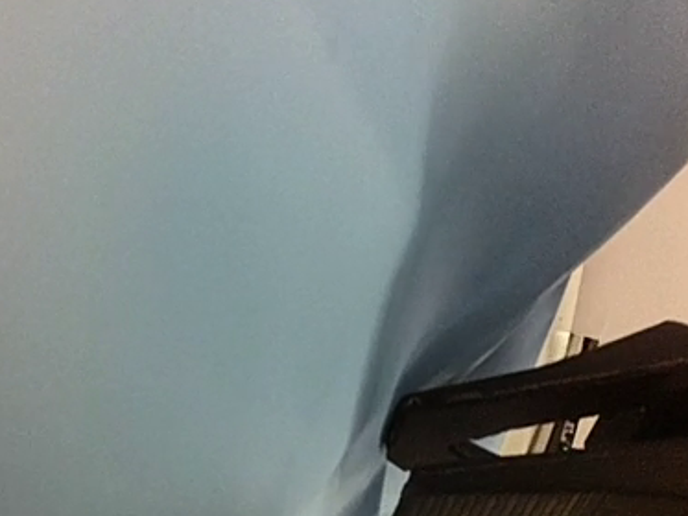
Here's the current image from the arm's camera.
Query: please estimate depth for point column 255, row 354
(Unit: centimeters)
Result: 8
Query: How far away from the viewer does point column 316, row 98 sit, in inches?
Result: 3
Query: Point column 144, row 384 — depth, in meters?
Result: 0.07
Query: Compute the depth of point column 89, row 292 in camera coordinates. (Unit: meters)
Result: 0.06
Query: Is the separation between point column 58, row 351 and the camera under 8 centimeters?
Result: yes
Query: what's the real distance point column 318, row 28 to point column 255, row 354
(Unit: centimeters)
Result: 4
